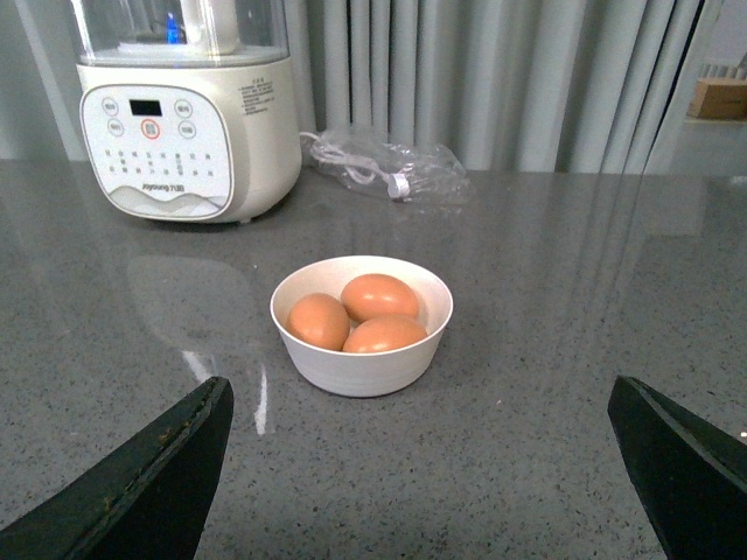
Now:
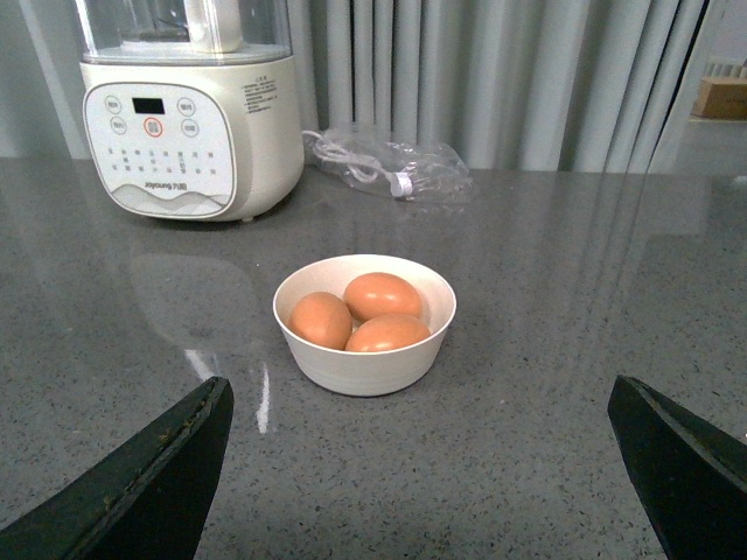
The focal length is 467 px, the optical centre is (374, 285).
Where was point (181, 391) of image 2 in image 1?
[179, 392]
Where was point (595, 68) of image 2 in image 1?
[591, 69]
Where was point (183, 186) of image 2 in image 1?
[181, 187]
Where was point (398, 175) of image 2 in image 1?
[395, 176]
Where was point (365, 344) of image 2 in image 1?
[363, 345]
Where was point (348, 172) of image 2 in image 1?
[345, 173]
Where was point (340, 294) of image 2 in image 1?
[337, 295]
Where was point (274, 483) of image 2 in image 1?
[272, 484]
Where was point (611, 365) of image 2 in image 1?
[607, 365]
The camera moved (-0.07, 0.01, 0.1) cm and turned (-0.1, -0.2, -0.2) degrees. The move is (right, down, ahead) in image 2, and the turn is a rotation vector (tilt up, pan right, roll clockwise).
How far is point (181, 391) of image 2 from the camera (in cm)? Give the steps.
Same point in image 1: (179, 392)
Lens distortion: small
Corrected for the turn = (179, 392) rotated by (0.1, 0.2, 0.2) degrees = (181, 390)
Disparity in y = 390 - 391 = -1 px, too small to triangulate
Depth ≈ 29.5 cm
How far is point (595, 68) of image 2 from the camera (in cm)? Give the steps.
Same point in image 1: (591, 69)
Lens distortion: small
Corrected for the turn = (591, 69) rotated by (0.1, 0.2, 0.2) degrees = (594, 68)
Disparity in x = 594 - 595 = -1 px, too small to triangulate
Depth ≈ 64.2 cm
